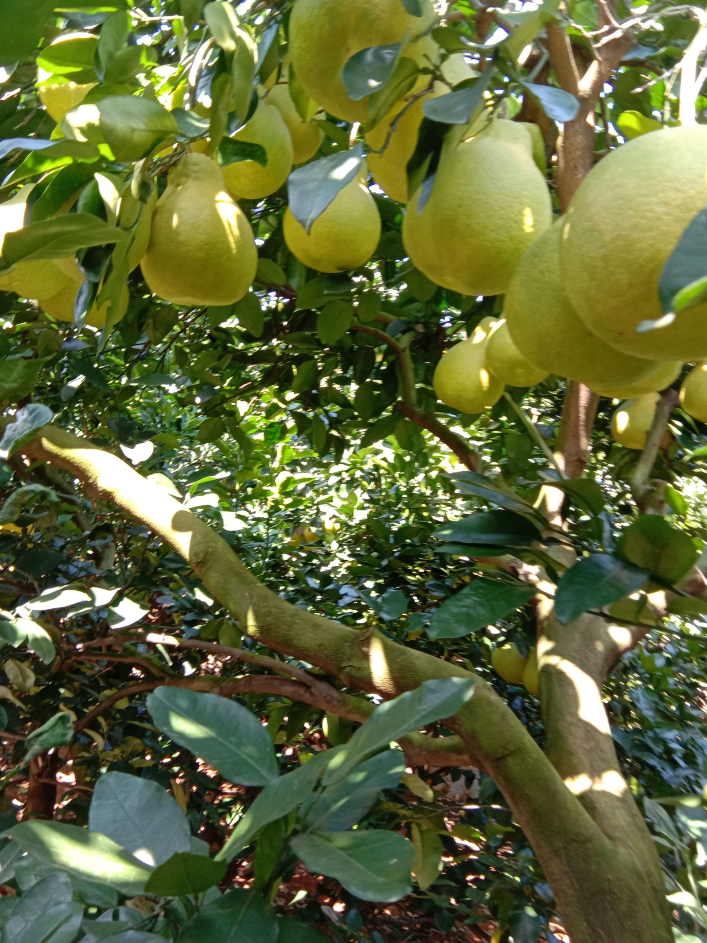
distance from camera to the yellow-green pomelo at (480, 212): 688 mm.
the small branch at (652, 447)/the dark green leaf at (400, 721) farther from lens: The small branch.
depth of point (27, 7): 664 mm.
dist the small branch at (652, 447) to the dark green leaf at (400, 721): 985 mm.
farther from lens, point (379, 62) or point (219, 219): Point (219, 219).
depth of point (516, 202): 701 mm.
